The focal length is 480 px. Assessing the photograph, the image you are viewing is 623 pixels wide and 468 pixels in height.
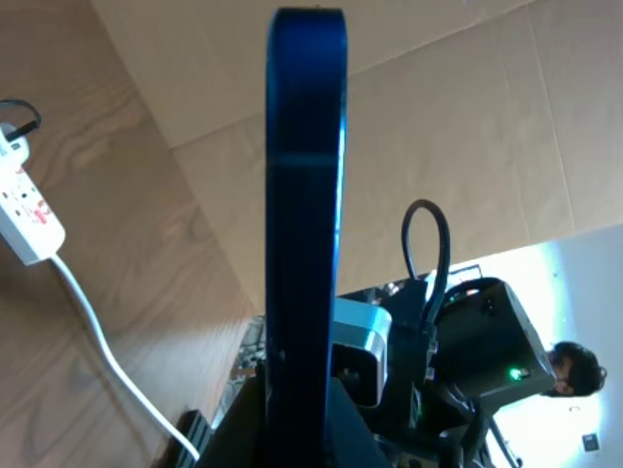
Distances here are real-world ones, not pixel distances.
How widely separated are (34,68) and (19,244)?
0.896ft

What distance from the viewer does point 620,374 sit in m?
4.140

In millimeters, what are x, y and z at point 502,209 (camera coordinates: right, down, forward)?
(339, -45, 860)

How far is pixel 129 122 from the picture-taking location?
0.810 metres

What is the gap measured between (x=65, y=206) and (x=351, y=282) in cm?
56.5

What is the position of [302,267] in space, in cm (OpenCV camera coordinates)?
(-0.1, 0.4, 6.2)

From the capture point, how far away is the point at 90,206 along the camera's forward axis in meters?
0.656

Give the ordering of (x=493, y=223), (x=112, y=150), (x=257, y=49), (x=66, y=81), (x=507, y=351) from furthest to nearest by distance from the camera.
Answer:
1. (x=493, y=223)
2. (x=257, y=49)
3. (x=112, y=150)
4. (x=66, y=81)
5. (x=507, y=351)

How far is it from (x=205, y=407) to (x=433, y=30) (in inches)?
27.40

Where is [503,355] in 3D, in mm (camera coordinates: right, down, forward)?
(101, 64, 254)

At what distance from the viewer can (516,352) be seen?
0.252 metres

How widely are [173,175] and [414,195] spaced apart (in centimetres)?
45.1

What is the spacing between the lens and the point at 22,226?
1.651ft

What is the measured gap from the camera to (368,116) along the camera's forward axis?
81.7cm

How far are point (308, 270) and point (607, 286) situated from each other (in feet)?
14.567

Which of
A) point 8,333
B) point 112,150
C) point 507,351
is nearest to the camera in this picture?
point 507,351

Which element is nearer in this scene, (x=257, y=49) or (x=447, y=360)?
(x=447, y=360)

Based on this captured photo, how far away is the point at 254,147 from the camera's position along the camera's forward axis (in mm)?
882

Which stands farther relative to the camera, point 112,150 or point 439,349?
point 112,150

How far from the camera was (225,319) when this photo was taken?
916mm

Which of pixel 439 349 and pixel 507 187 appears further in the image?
pixel 507 187

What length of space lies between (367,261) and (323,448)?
89.1 centimetres

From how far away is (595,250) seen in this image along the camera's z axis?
145.72 inches
